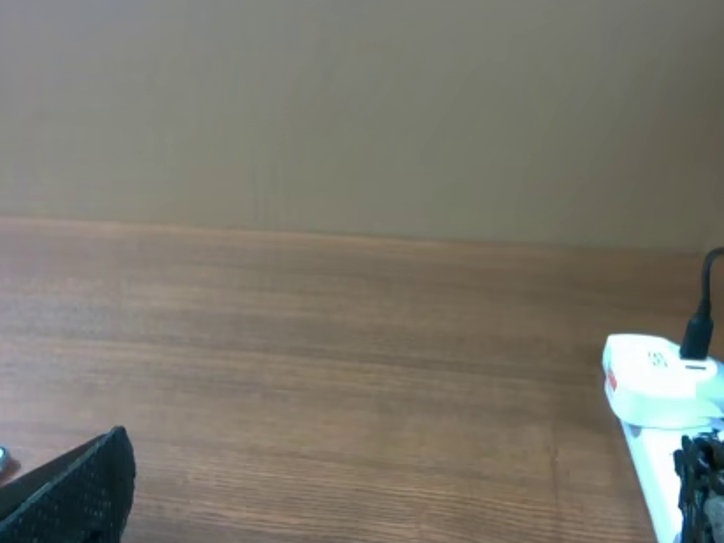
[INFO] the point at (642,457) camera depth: 12.8 inches
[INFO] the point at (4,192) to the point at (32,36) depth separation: 3.7 inches
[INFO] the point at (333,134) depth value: 23.7 inches
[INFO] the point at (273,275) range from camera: 22.3 inches
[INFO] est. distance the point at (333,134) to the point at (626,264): 13.2 inches
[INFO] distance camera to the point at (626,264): 22.6 inches
